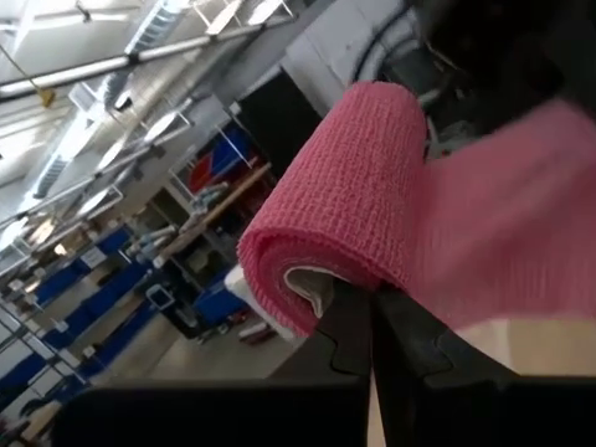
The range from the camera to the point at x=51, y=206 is 5.53m.
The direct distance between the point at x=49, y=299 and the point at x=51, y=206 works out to 1.25m.
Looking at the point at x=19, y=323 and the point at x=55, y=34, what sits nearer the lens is the point at x=55, y=34.
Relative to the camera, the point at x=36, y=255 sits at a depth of 5.36m.
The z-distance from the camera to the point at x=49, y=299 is 5.07m.
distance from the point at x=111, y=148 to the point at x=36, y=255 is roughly 1.64m
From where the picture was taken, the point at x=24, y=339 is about 4.87m away.
